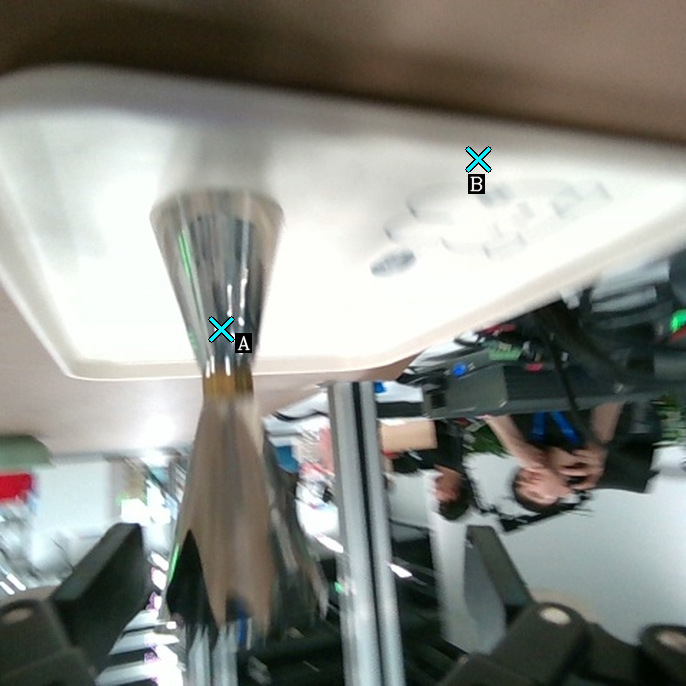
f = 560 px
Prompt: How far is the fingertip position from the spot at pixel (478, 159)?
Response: around 12.4 cm

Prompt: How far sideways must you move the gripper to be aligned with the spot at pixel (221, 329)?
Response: left by 2.4 cm

